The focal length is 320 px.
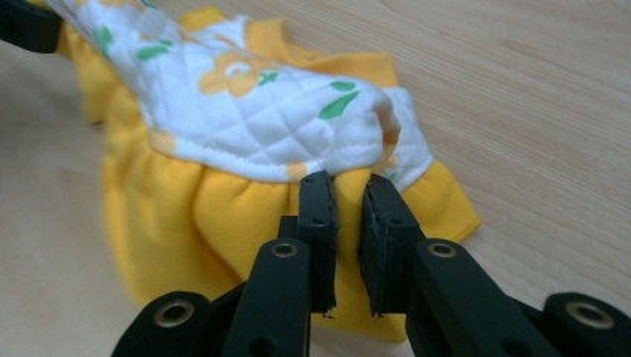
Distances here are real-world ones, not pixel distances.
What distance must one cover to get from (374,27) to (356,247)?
18.1 centimetres

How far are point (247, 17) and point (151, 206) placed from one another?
0.166 metres

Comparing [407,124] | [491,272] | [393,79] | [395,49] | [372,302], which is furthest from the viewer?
[395,49]

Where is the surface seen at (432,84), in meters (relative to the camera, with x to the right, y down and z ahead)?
(0.070, -0.056, 0.192)

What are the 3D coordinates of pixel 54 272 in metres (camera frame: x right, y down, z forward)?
(-0.137, 0.050, 0.169)

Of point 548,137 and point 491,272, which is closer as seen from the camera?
point 491,272

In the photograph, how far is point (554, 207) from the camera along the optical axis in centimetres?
14.6

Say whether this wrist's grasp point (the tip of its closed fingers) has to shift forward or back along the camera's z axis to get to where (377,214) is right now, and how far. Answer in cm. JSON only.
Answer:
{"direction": "back", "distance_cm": 3.0}

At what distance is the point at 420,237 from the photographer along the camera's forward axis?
75 mm

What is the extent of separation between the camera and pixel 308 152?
0.110 meters

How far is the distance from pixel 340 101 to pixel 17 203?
0.697 feet

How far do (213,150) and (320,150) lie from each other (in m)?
0.038

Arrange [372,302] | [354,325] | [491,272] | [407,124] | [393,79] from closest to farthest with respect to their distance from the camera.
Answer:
[372,302] → [354,325] → [491,272] → [407,124] → [393,79]

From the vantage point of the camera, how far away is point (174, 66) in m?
0.125

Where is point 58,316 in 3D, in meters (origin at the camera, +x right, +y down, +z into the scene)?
(-0.125, 0.067, 0.157)

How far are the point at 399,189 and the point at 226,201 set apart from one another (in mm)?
71

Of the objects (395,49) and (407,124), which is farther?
(395,49)

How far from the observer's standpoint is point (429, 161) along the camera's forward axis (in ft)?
0.485

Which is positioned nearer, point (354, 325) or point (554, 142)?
point (354, 325)

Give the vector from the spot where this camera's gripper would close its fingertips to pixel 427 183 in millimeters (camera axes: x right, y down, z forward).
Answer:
(40, -4, 27)

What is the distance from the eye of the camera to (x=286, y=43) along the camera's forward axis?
203 millimetres

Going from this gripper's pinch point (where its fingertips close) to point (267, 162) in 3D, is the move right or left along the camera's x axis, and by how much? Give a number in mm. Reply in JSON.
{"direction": "left", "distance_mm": 25}

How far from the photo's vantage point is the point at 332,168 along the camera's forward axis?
0.348 ft

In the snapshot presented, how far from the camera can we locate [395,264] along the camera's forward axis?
0.075 meters

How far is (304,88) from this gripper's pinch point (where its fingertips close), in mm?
40

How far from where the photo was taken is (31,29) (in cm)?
16.8

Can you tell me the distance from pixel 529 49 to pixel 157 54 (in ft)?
0.671
